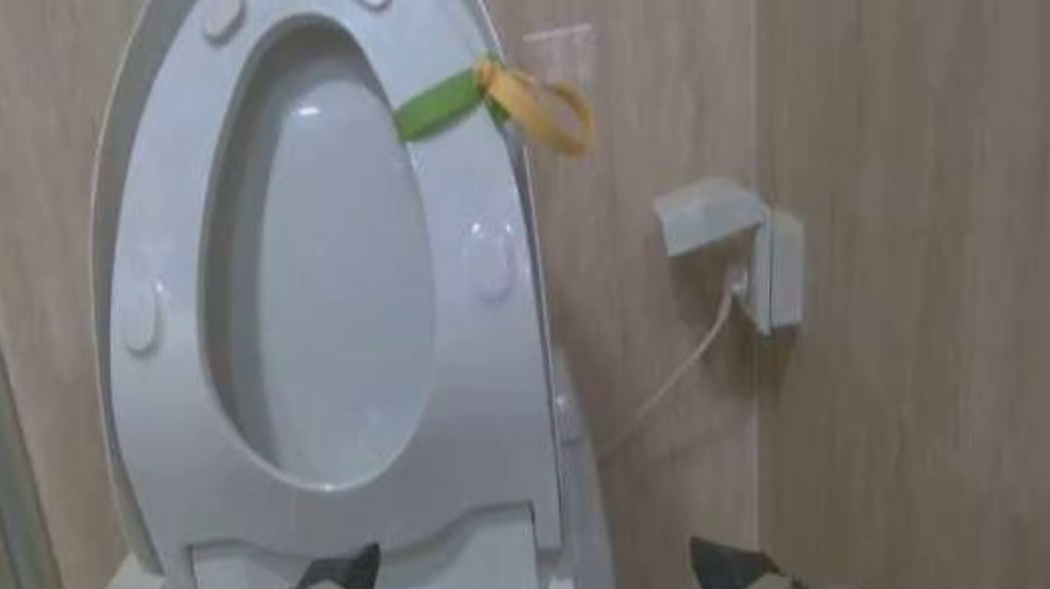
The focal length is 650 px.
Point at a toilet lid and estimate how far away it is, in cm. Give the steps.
Location: (317, 297)
Endpoints: (96, 243), (528, 198)
Size in the image = √((528 − 96)² + (243 − 198)²) = 434 px
True size ≈ 36.4 cm
Depth = focal length × true size / size in the image = 650 × 36.4 / 434 = 54.5 cm
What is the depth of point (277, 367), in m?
0.609
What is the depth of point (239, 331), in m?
0.590
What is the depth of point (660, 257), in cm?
89.0
